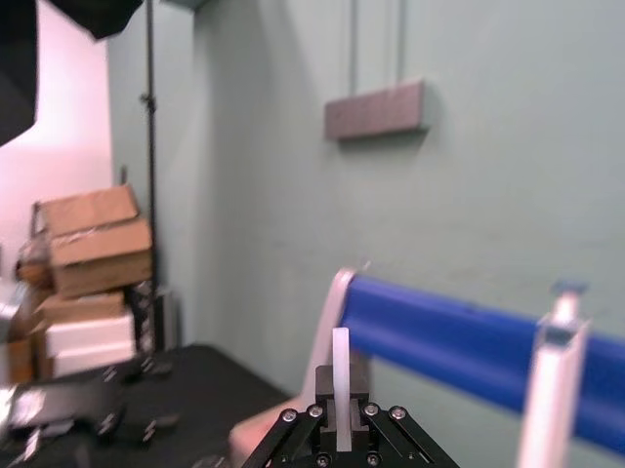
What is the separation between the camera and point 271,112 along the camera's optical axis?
1125 millimetres

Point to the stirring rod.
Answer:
(341, 367)

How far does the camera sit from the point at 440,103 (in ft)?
2.365

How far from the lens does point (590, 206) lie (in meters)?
0.555

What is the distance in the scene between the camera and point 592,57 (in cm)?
54.2

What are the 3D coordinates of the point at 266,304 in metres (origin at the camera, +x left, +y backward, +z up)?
(0.158, -1.213, -0.204)

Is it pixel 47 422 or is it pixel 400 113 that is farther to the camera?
pixel 400 113

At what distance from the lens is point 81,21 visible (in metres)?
1.007

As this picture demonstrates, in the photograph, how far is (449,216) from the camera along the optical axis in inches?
28.42

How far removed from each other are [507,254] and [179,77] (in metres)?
1.487

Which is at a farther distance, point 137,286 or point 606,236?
point 137,286

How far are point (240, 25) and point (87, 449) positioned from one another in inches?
47.22

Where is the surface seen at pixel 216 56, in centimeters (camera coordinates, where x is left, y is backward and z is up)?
(35.3, -135.0, 65.2)

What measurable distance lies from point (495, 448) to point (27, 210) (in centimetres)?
260.0

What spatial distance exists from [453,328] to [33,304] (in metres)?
2.323

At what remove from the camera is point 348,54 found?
88.5 cm

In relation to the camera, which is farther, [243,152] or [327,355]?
[243,152]

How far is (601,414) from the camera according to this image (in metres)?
0.237
